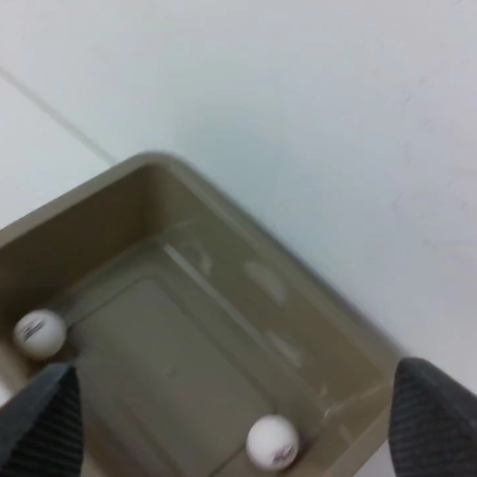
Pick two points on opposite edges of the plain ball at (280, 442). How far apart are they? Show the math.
Actual size ≈ 4.2 cm
Endpoints: (246, 442), (299, 442)
Size in the image = 299 − 246 = 53 px
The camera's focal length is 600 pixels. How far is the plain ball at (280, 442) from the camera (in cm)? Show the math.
Depth = focal length × actual size ÷ size in the image = 600 × 4.2 ÷ 53 = 47.5 cm
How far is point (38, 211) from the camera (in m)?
0.483
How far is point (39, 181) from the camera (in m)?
0.607
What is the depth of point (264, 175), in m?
0.466
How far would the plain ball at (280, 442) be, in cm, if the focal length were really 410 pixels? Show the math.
Depth = focal length × actual size ÷ size in the image = 410 × 4.2 ÷ 53 = 32.5 cm
